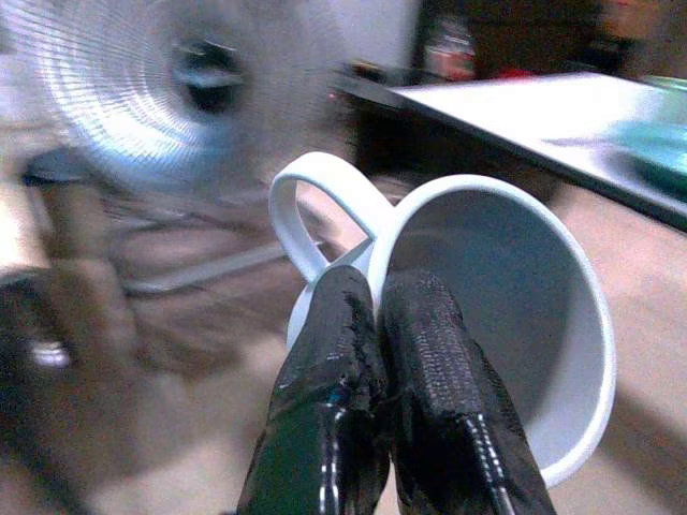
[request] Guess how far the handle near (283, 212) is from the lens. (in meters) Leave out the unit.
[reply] 0.132
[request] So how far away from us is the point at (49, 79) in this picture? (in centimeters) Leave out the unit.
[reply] 53.5
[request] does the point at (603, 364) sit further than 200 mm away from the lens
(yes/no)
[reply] no
